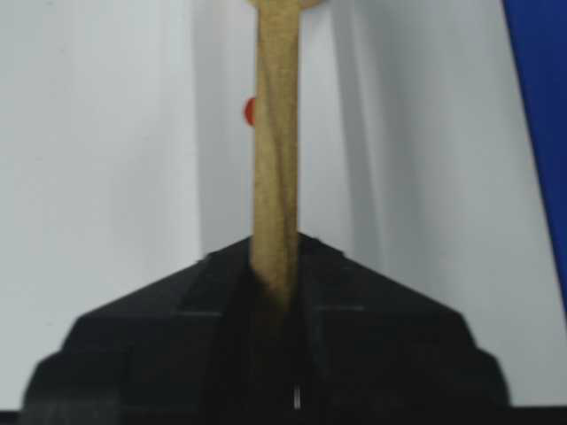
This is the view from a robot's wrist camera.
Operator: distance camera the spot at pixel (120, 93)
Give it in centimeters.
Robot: It's about 23.1 cm away.
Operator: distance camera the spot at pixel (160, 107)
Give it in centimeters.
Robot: It's about 23.1 cm away.
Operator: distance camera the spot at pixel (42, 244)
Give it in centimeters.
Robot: It's about 21.6 cm away.
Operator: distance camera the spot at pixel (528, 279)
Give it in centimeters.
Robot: It's about 22.3 cm away.
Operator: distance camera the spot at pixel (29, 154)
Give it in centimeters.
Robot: It's about 22.3 cm away.
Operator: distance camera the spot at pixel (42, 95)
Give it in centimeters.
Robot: It's about 22.9 cm away.
